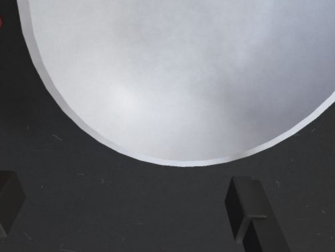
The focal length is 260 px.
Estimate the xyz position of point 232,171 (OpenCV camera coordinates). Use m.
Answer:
(0.036, 0.025, 0.147)

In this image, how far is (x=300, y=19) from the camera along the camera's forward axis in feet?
0.298

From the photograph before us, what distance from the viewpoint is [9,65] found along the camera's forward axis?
10.3 centimetres

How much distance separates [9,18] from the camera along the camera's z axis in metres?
0.093

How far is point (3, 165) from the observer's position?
13.5 centimetres

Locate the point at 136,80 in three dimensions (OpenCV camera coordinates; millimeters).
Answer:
(-13, -18, 104)

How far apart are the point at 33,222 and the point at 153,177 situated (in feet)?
0.302

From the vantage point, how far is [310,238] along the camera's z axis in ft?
0.635

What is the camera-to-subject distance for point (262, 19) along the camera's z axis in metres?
0.096

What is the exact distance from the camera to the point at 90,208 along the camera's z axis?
6.31 inches

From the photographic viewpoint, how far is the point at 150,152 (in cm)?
10.0

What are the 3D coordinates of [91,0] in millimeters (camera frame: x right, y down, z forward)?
(-25, -40, 83)

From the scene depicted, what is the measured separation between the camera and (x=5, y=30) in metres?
0.095

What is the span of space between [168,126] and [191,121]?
0.010m
